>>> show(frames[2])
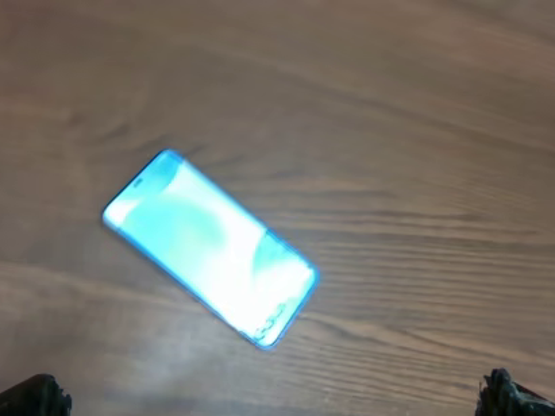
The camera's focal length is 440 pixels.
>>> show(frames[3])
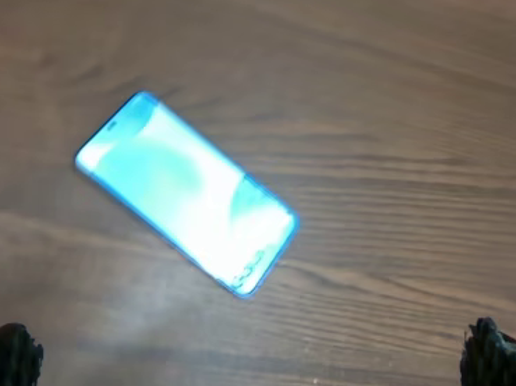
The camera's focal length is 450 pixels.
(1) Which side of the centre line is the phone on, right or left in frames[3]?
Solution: left
